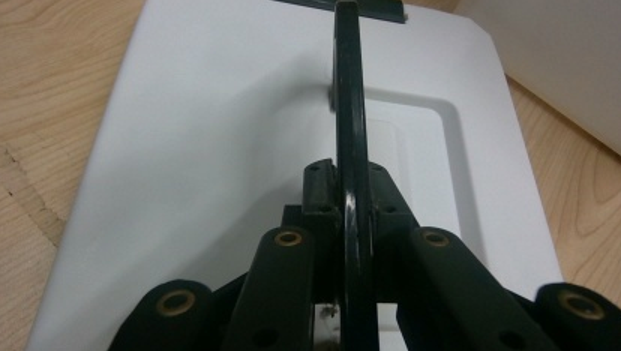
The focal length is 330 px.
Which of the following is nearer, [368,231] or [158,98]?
[368,231]

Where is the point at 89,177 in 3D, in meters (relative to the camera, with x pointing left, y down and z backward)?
(0.072, 0.001, -0.105)

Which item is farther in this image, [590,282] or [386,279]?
[590,282]

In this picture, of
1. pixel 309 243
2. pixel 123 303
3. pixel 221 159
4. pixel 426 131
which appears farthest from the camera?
pixel 426 131

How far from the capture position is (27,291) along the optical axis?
0.366 ft

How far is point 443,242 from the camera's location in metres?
0.071

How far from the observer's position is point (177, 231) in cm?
10.4

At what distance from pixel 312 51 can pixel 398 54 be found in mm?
41

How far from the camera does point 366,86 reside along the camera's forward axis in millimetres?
140

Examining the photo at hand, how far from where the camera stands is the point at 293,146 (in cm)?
12.1

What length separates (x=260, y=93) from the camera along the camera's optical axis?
129 millimetres

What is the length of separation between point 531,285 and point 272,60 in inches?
5.16

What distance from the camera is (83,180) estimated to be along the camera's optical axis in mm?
104

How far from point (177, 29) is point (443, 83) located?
0.388ft

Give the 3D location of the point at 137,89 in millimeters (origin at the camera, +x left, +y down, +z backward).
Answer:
(64, -32, -119)

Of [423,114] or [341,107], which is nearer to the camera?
[341,107]

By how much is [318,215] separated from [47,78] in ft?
0.487

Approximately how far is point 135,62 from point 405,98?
11.1 centimetres

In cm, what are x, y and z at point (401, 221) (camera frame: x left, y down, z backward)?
(-2.1, 1.1, -7.6)

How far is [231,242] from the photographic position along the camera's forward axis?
10.6 cm

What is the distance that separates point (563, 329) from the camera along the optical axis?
5.4 centimetres

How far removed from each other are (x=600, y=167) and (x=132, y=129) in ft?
0.796

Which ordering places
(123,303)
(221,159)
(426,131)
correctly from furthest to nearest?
(426,131) → (221,159) → (123,303)
